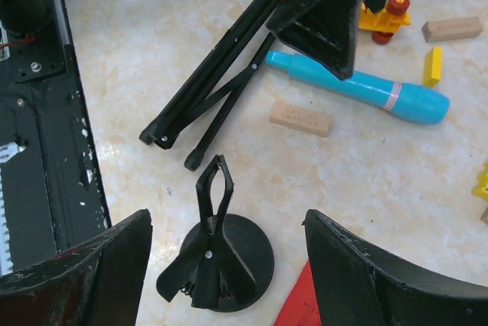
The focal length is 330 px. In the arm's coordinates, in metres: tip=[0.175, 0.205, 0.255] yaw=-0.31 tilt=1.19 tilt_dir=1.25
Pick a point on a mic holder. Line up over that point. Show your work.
Mic holder: pixel (227, 253)
Spot straight below the gripper: (229, 256)
Gap right in the picture ≈ -0.001 m
Gap up in the picture ≈ -0.014 m
Picture right, in the arm's axes = (cos(yaw), sin(yaw)) = (cos(-0.31), sin(-0.31)) = (0.952, -0.305)
Picture up, in the arm's axes = (-sin(yaw), cos(yaw)) = (0.305, 0.952)
Move = gap right · picture right + gap up · picture up = -0.001 · (0.952, -0.305) + (-0.014) · (0.305, 0.952) = (-0.005, -0.013) m
Target = tip + move = (0.175, 0.205) + (-0.005, -0.013) = (0.170, 0.192) m
Length of the move = √((-0.005)² + (-0.013)²) = 0.014 m
Already lined up (within 0.02 m)? 0.014 < 0.02, so yes
